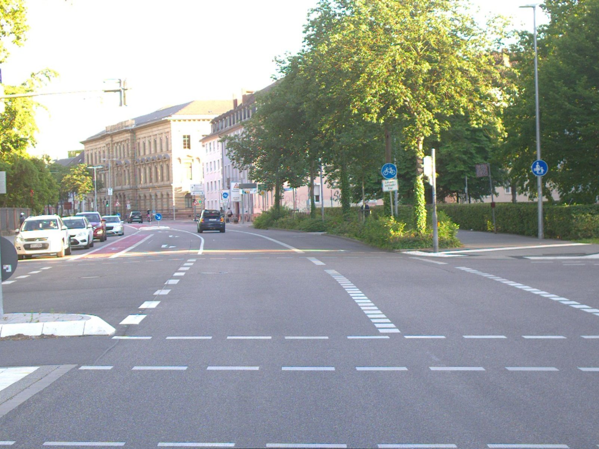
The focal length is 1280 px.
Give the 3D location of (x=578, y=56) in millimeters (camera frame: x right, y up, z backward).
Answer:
(10358, 6193, -47647)

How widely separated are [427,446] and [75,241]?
42.3 m

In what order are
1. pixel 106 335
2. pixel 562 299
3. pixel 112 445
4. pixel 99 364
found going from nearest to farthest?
pixel 112 445 → pixel 99 364 → pixel 106 335 → pixel 562 299

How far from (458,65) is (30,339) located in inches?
1111

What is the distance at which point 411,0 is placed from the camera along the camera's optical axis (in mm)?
45036

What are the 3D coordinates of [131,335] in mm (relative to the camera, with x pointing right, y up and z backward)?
(-2044, -1339, -15607)

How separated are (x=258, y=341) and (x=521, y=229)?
40270mm

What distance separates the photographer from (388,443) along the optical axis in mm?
8344

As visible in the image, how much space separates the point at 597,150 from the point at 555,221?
3.02 metres

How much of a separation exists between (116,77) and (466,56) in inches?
446

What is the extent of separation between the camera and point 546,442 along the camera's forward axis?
8.45m

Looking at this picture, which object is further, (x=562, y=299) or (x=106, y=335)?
(x=562, y=299)

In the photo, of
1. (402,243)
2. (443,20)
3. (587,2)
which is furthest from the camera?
(587,2)

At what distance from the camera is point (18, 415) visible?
372 inches

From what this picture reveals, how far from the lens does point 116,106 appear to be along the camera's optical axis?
41.6 metres

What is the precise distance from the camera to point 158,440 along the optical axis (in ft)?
27.3

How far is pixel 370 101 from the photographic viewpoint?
142ft

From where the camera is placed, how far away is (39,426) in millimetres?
8856

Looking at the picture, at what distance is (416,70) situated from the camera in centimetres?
4272

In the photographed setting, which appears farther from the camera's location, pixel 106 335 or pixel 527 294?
pixel 527 294

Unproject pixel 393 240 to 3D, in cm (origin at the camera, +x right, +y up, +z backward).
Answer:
(346, -57, -4720)

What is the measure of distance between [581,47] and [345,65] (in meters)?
9.80

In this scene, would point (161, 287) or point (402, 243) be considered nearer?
point (161, 287)
